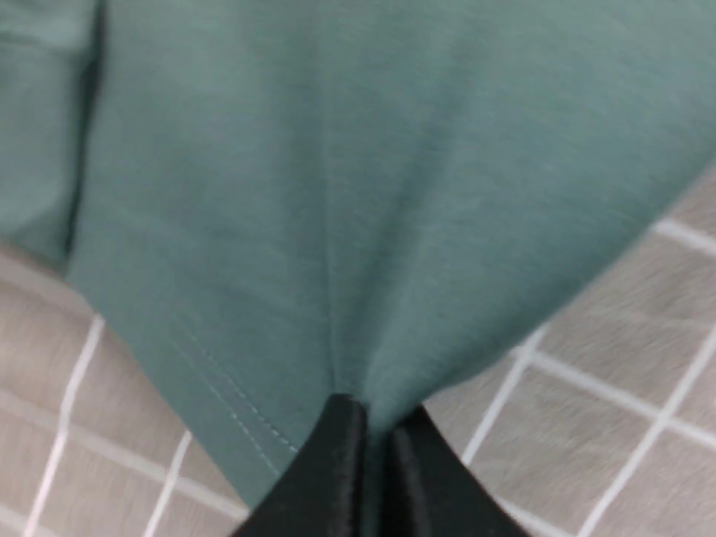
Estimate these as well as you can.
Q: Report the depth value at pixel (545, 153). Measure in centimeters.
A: 17 cm
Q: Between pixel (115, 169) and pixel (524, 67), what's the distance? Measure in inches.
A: 4 in
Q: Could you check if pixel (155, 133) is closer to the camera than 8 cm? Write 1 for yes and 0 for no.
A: 0
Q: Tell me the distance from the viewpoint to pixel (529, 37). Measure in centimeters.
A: 16 cm
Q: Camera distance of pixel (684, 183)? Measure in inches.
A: 6 in
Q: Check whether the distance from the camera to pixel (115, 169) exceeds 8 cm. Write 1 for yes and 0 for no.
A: 1
